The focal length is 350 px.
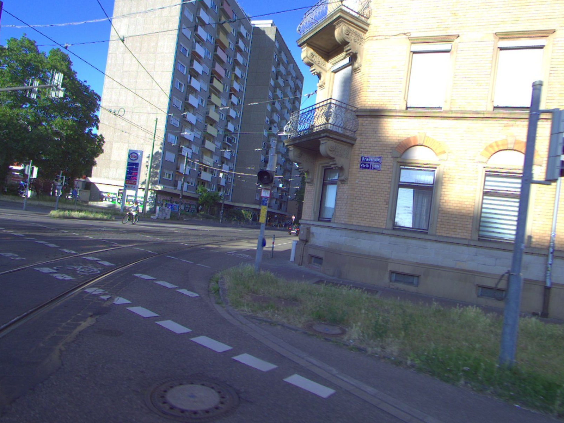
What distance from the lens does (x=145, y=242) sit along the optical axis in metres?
15.1

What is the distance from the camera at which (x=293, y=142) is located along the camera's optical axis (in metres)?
12.1

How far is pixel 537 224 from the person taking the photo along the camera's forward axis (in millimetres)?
8994

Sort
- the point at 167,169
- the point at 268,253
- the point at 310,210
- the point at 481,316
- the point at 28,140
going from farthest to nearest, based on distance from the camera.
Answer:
the point at 167,169, the point at 28,140, the point at 268,253, the point at 310,210, the point at 481,316

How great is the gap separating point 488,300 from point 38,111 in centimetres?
4038

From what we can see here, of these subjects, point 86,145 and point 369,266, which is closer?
point 369,266

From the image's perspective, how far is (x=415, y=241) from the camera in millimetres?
10049

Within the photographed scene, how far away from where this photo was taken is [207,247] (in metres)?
16.4

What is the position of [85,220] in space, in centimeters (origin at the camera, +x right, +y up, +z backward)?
(-1381, -62, -2504)

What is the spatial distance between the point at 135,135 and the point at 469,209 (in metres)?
54.8

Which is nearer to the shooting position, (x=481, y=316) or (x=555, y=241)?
(x=481, y=316)

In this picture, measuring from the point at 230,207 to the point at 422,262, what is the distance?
69066 millimetres

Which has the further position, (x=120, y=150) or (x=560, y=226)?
(x=120, y=150)

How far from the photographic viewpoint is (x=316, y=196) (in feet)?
41.3

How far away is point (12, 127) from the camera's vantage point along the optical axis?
30.3 meters

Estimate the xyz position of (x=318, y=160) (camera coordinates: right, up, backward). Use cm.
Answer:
(135, 177, -1261)

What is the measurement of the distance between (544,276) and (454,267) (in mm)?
2140

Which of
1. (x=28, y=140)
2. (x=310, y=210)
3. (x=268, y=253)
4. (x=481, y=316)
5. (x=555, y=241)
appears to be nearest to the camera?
(x=481, y=316)

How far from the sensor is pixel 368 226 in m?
10.6

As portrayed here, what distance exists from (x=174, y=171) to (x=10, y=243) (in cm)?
4859

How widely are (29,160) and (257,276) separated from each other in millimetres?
35623

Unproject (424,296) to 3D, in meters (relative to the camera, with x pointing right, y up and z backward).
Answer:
(4.06, -2.32, -9.66)

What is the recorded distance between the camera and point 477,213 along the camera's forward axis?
9547mm
